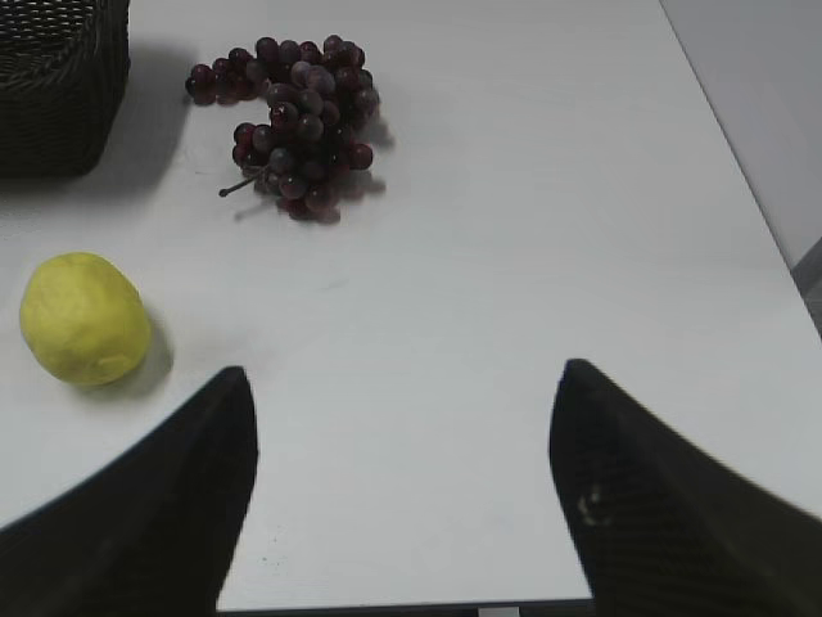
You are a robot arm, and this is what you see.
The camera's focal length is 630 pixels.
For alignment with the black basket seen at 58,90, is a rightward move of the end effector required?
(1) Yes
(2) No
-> 2
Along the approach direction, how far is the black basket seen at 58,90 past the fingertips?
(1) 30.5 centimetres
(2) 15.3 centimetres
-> 1
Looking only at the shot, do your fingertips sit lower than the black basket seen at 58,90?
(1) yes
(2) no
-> 1
